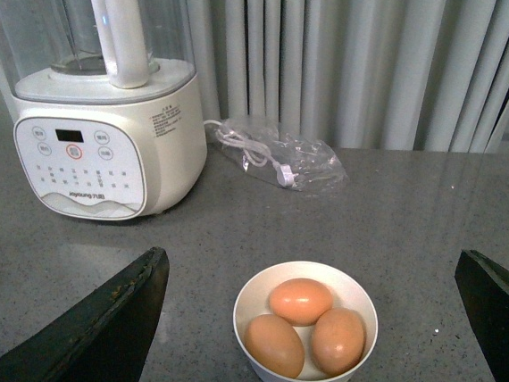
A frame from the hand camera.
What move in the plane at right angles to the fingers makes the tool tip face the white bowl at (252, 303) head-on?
Left: 3.1 cm / down: 18.3 cm
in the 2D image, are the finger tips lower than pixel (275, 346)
No
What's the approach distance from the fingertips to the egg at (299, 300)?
13.9 cm
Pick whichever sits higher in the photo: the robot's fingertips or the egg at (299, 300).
The robot's fingertips
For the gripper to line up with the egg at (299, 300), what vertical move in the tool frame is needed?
Down: 17.6 cm
